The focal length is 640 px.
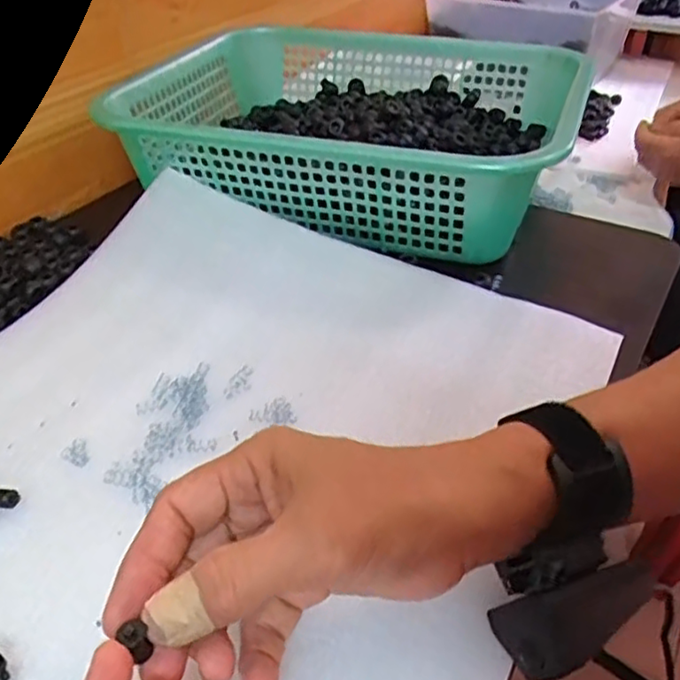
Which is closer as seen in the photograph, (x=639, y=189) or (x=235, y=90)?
(x=235, y=90)

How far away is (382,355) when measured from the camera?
16.20 inches

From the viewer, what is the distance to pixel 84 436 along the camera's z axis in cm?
36.4

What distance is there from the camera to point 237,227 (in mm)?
508

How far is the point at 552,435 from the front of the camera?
0.251 metres

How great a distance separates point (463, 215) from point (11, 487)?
13.19 inches

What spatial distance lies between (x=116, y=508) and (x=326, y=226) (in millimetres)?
286

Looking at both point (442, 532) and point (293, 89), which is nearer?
point (442, 532)

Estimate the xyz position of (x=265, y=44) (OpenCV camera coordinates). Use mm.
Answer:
(-85, -335, 723)

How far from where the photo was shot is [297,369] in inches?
15.78

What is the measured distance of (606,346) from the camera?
0.409 m

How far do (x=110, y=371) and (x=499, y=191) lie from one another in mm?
285

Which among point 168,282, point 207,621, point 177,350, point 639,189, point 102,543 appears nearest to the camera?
point 207,621

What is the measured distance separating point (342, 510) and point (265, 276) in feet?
0.939

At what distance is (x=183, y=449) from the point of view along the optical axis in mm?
351

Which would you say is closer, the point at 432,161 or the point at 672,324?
the point at 432,161

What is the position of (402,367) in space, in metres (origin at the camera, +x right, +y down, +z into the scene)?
(0.039, 0.017, 0.402)

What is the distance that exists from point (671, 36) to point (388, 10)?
69.3cm

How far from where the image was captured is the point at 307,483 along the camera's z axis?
22.0 centimetres

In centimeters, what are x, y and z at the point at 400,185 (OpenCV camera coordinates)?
(4.4, -11.2, 46.2)

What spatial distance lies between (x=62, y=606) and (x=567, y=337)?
0.325 meters

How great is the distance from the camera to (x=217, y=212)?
20.42 inches

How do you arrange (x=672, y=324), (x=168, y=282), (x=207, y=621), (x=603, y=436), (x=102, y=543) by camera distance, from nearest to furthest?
(x=207, y=621) → (x=603, y=436) → (x=102, y=543) → (x=168, y=282) → (x=672, y=324)
